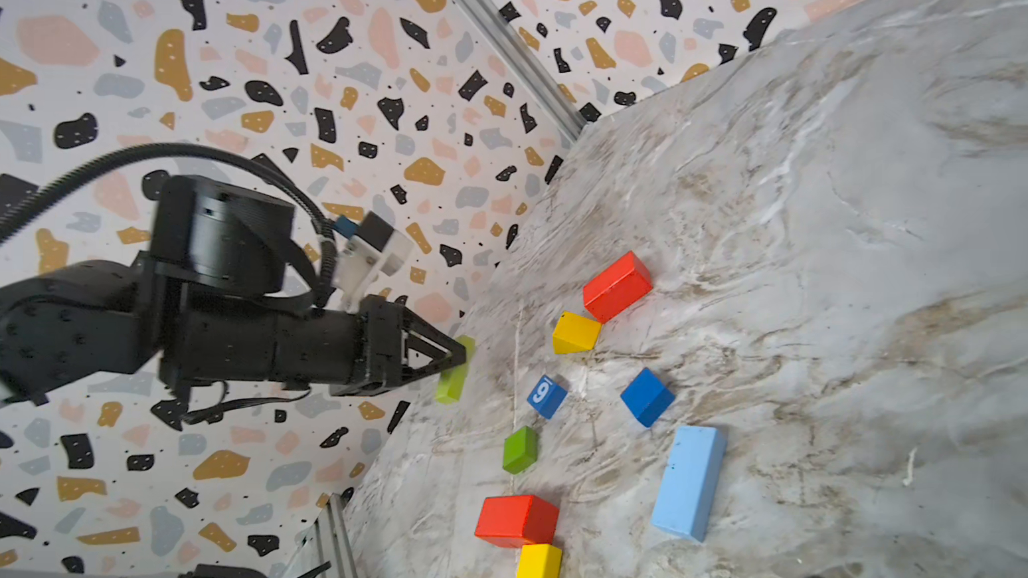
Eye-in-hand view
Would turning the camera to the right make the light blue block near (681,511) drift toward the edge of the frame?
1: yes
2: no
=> 2
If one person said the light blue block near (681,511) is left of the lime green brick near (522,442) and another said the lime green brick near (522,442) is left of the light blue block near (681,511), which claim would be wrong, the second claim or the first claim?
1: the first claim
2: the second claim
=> 1
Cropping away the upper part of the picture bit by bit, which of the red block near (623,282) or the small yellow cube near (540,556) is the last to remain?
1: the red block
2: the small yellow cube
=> 2
